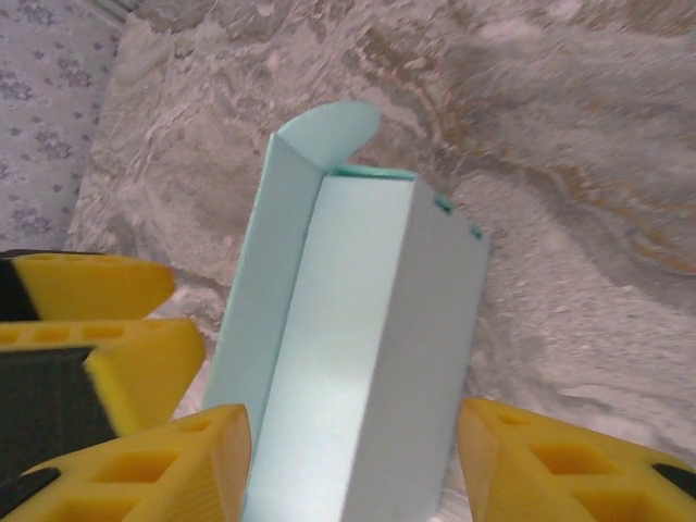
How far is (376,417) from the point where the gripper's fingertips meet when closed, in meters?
0.06

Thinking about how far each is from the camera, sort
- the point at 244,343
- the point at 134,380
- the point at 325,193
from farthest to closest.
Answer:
the point at 325,193 → the point at 244,343 → the point at 134,380

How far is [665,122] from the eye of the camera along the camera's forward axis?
19.9 centimetres

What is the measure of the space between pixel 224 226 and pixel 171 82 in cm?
24.1

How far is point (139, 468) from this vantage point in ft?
0.24

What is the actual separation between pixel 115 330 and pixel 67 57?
2.231 ft

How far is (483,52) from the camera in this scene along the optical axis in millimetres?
263

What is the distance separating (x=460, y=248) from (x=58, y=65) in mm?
681

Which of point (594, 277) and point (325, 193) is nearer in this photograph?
point (325, 193)

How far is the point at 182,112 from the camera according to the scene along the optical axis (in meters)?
0.47

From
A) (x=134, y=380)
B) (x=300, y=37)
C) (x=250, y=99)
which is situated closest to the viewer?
(x=134, y=380)

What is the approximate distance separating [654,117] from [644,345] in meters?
0.11

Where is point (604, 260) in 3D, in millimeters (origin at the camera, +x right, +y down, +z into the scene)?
(122, 0, 202)

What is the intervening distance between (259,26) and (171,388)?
1.317ft

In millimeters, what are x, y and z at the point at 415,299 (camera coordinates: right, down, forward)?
(26, 15, 165)

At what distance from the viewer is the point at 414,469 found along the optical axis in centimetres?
18.9

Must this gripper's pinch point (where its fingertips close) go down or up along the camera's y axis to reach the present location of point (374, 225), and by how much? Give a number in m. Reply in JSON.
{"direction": "up", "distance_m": 0.049}

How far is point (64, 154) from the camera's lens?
618 millimetres

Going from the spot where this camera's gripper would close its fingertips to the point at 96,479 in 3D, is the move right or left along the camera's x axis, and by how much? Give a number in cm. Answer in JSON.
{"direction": "left", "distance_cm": 3.9}

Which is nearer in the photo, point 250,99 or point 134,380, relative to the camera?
point 134,380

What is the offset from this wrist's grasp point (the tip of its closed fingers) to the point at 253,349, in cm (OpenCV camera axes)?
(-3.5, -0.4, 5.6)

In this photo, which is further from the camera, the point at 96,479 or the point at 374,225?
the point at 374,225

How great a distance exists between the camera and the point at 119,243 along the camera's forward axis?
0.49 metres

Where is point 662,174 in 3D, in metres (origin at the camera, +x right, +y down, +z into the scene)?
(0.145, -0.040, 0.195)

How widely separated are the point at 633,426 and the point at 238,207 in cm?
31.7

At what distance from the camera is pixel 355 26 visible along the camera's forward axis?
1.105 feet

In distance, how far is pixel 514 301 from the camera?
222 mm
